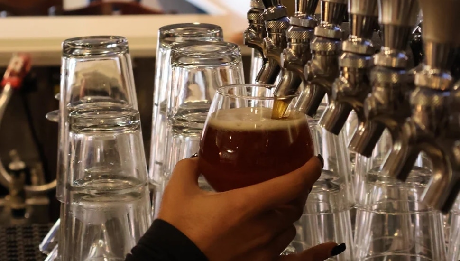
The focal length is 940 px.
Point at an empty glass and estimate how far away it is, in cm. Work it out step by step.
Position in the image: (91, 84)
Edges: (57, 197), (111, 36)
Size in the image = √((111 - 57)² + (197 - 36)²) = 170 px
True size ≈ 16.2 cm
Depth = focal length · true size / size in the image = 940 · 16.2 / 170 = 89.6 cm
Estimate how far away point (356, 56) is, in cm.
56.0
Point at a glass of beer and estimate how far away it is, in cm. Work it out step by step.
Position in the image: (251, 138)
Edges: (198, 155), (307, 120)
Size in the image = √((307 - 198)² + (155 - 120)²) = 114 px
True size ≈ 8.0 cm
Depth = focal length · true size / size in the image = 940 · 8.0 / 114 = 66.0 cm
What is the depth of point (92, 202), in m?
0.78
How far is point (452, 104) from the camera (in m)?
0.52
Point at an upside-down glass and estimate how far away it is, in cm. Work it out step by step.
Position in the image: (194, 97)
Edges: (154, 216), (216, 41)
Size in the image = √((216 - 154)² + (216 - 41)²) = 186 px
True size ≈ 16.5 cm
Depth = focal length · true size / size in the image = 940 · 16.5 / 186 = 83.4 cm
